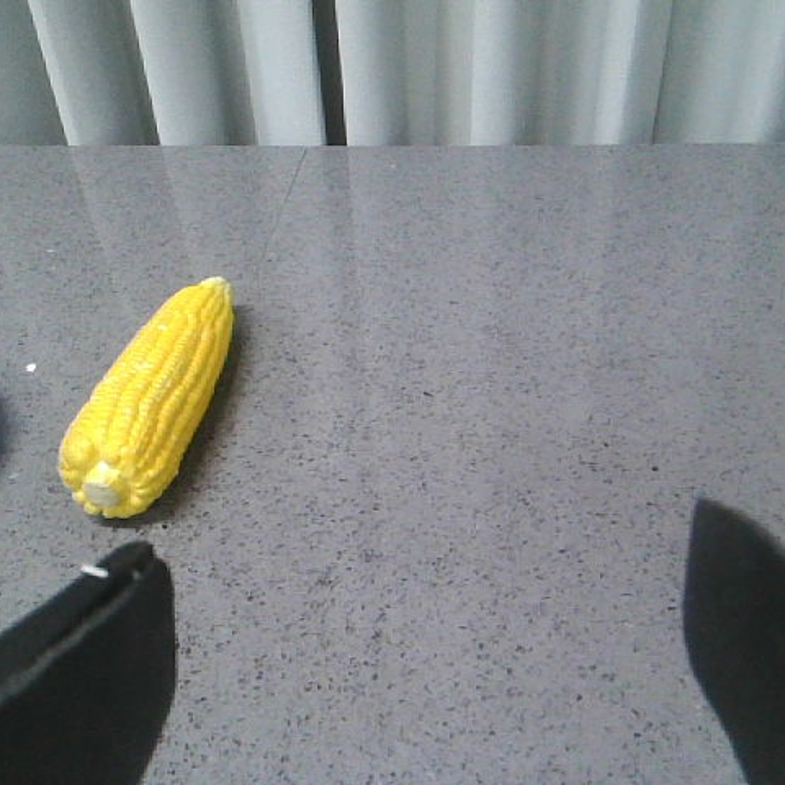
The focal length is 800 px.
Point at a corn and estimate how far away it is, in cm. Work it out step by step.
Pixel: (123, 445)
Edge pixels: (113, 367), (197, 424)
Apparent size = sqrt((197 - 113)^2 + (424 - 367)^2) = 102 px
Real size: about 4.7 cm
Distance = focal length * real size / apparent size = 800 * 4.7 / 102 = 36.9 cm
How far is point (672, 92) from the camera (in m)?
0.729
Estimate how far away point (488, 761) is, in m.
0.281
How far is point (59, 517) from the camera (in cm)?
37.5
